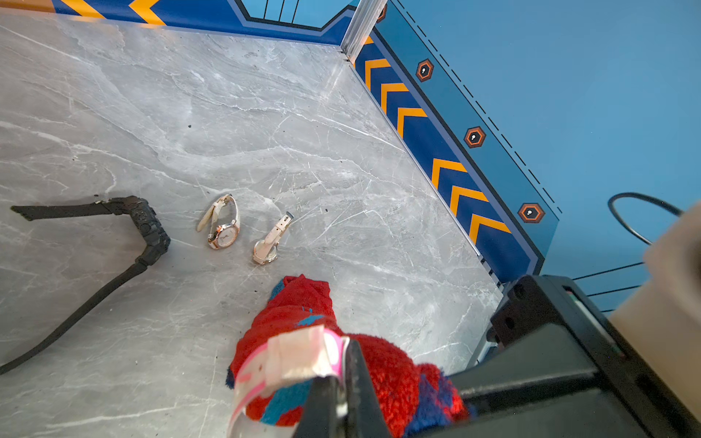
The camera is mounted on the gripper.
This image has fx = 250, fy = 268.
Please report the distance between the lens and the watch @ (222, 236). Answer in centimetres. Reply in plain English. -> The camera is 29.3 centimetres from the watch @ (222, 236).
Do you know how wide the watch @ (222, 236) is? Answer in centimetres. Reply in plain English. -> Just about 4.8 centimetres.
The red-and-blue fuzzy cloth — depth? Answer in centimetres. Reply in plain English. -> Maybe 9.2 centimetres.
